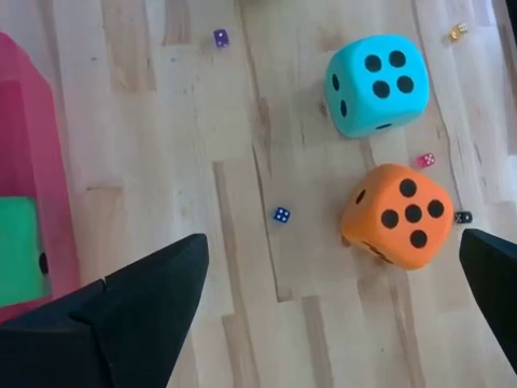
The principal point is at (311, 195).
Report x, y, z in millimeters for the green die, relative to the camera, with axes x right, y down, z forward. Answer: [-214, 62, 245]
